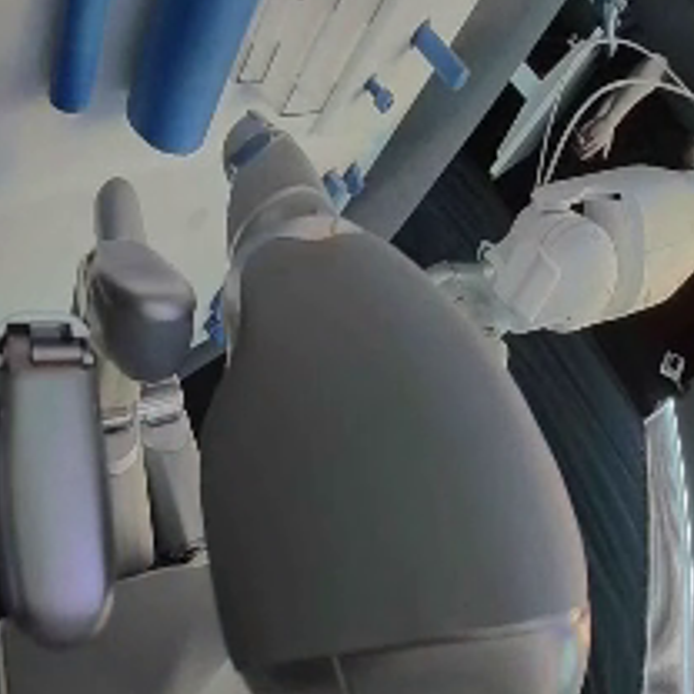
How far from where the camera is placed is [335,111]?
10.97 inches

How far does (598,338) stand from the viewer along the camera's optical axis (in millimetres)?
2647

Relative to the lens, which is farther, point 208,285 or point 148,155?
point 208,285

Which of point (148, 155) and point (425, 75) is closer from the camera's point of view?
point (148, 155)

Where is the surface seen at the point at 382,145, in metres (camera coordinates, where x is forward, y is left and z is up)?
(0.409, -0.037, 0.150)

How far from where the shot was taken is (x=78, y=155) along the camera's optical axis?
145 mm

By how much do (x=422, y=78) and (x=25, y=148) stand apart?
32.9cm

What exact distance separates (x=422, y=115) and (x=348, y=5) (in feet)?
0.941

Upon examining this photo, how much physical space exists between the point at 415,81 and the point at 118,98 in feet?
0.913

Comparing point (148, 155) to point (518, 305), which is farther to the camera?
point (518, 305)

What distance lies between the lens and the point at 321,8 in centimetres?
17.8

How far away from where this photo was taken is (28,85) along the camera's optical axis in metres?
0.107

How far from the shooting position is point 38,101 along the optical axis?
0.373 feet

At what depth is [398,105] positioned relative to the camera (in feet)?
1.200

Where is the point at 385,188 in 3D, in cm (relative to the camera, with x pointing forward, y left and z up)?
(54.1, -5.1, 15.4)

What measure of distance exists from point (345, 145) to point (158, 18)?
0.761 feet

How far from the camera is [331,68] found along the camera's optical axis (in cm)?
22.9

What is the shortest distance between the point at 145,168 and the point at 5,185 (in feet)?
0.225

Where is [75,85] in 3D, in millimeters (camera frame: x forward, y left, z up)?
(106, 79, 63)

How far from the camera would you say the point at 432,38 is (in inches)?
10.99

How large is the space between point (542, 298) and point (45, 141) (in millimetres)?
386
